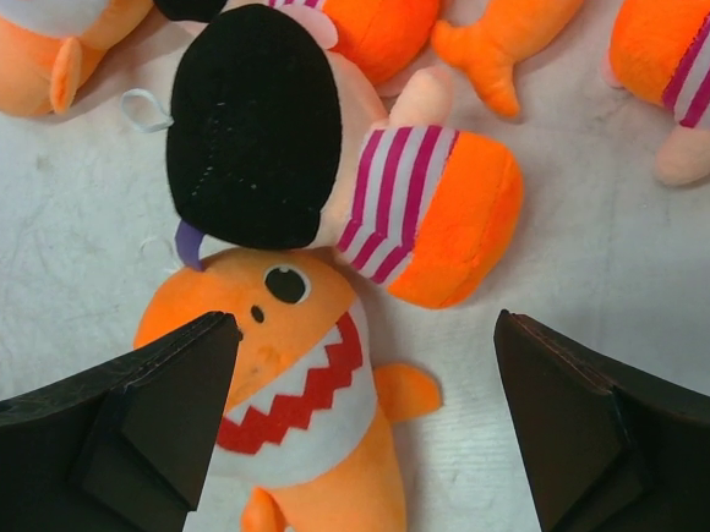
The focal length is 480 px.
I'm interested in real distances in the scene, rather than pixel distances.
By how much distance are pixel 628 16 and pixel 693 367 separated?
6.41 inches

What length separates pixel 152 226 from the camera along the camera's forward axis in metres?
0.340

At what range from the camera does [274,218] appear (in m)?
0.212

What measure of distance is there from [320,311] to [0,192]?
33.1cm

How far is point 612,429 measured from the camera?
7.8 centimetres

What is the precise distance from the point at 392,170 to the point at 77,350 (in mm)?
297

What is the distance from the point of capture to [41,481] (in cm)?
6.4

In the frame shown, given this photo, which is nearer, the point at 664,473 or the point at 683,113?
the point at 664,473

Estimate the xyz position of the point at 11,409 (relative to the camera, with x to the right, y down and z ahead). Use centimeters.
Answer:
(-5.3, 2.2, 7.6)

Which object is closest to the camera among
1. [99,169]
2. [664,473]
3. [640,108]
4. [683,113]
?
[664,473]

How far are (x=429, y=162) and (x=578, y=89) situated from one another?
0.106 m

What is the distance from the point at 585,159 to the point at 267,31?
0.544ft

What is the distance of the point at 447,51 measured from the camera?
0.247 metres

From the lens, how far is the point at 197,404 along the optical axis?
0.393ft

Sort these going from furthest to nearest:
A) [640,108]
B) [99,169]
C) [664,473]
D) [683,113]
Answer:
1. [99,169]
2. [640,108]
3. [683,113]
4. [664,473]

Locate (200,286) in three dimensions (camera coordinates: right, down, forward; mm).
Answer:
(-72, 10, 227)

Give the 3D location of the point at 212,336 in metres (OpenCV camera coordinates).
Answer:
(-0.038, 0.019, 0.129)

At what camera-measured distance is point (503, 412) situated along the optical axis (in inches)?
10.08

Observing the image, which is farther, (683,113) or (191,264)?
(191,264)

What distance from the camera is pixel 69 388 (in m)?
0.087

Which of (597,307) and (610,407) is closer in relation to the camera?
(610,407)

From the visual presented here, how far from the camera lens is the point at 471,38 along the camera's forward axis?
0.234m

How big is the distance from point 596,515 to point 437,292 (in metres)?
0.133
